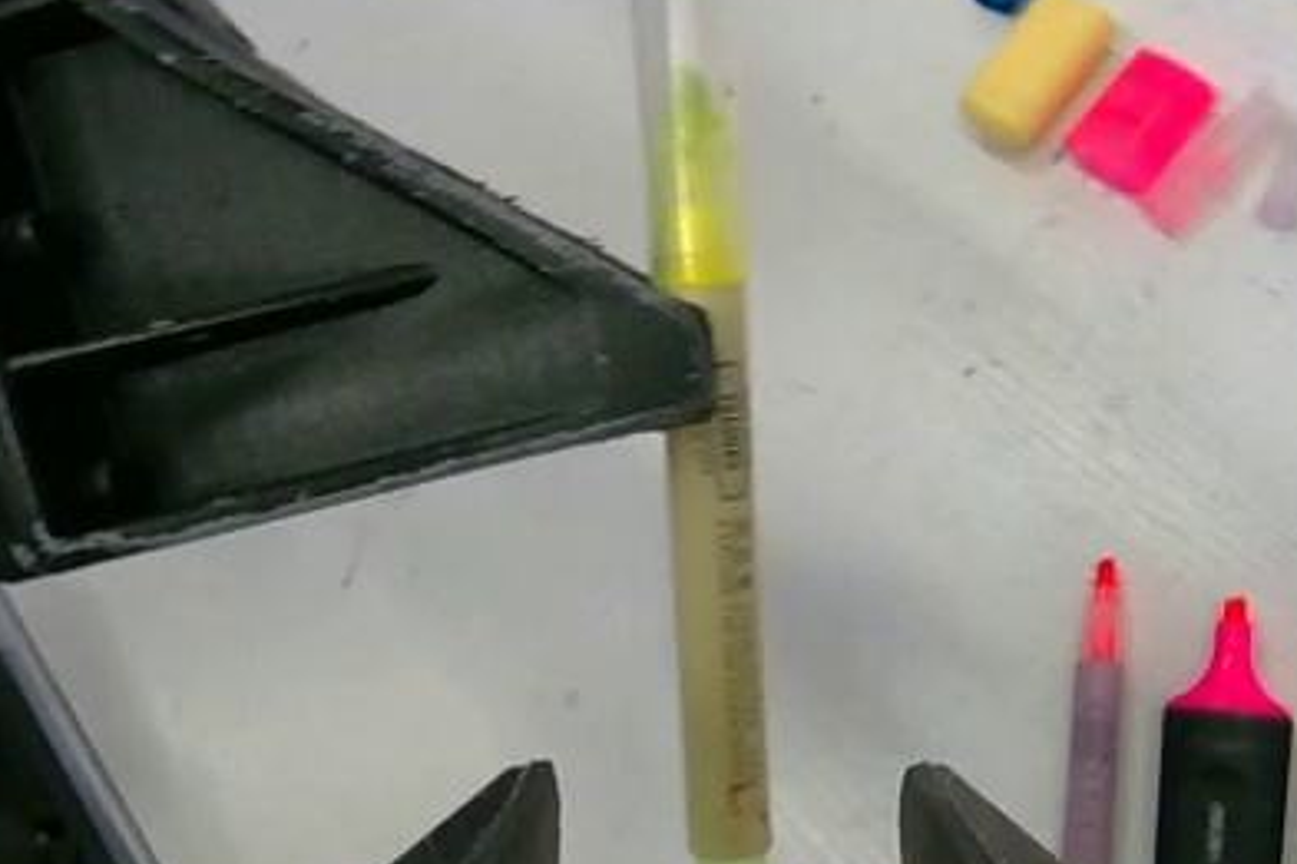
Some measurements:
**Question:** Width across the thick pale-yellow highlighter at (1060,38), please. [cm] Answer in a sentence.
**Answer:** Width-wise, the thick pale-yellow highlighter at (1060,38) comes in at 2.3 cm.

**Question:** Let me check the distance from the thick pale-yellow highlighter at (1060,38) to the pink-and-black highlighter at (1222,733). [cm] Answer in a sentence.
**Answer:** The estimated distance from the pink-and-black highlighter at (1222,733) to the thick pale-yellow highlighter at (1060,38) is 18.2 cm.

